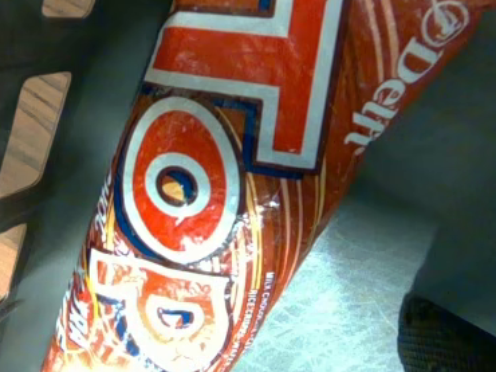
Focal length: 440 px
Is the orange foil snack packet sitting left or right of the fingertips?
Looks like right.
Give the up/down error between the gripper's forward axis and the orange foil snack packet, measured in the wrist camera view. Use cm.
6.4 cm up in the tool frame.
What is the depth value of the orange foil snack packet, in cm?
Approximately 6.4 cm.
